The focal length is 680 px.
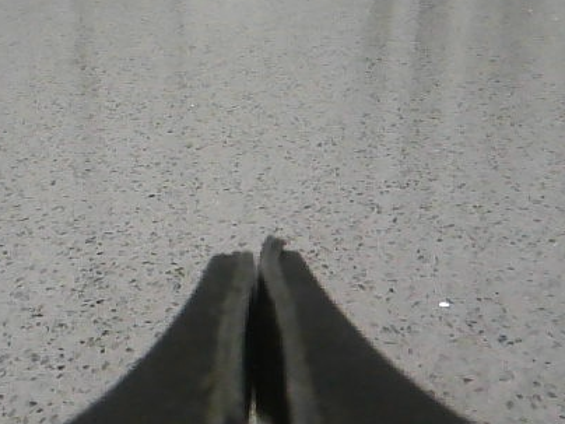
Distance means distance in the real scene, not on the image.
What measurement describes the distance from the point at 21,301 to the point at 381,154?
17.3 centimetres

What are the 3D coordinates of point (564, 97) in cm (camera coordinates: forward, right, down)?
(38.1, 15.5, -6.3)

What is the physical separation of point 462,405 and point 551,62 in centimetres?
29.6

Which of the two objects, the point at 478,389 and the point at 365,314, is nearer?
the point at 478,389

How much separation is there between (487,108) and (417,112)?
0.04 metres

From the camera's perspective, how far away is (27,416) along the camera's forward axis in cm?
19.7

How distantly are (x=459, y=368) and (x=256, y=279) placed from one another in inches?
4.69

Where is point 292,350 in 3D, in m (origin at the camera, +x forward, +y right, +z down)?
(0.087, 0.001, 0.017)

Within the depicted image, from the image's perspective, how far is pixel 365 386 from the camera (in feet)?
0.26

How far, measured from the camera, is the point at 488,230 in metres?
0.27

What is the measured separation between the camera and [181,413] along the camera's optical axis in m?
0.07

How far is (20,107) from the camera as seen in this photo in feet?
1.26

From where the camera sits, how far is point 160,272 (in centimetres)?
25.2

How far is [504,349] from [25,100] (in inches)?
11.73

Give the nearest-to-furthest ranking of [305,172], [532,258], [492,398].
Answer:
[492,398]
[532,258]
[305,172]

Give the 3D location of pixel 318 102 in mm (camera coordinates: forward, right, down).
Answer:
(382, 20, -61)

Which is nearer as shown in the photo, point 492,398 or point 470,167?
point 492,398

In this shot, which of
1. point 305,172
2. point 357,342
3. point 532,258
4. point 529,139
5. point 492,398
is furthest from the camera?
point 529,139

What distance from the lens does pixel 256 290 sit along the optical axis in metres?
0.11

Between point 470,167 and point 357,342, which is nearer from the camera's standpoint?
point 357,342

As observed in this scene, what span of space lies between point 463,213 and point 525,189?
0.04m

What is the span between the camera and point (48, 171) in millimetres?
319

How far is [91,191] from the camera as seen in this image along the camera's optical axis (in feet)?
0.99
